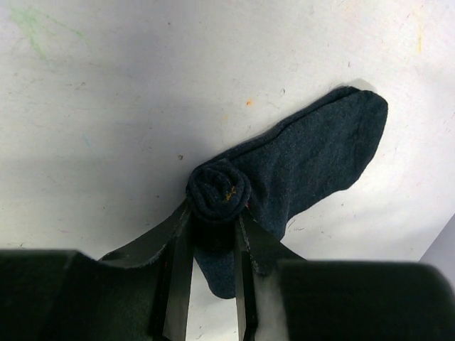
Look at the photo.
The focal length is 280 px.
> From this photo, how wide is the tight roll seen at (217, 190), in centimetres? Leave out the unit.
3.2
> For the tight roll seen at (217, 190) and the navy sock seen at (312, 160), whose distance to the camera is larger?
navy sock
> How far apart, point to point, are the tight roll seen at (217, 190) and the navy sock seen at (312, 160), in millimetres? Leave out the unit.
73
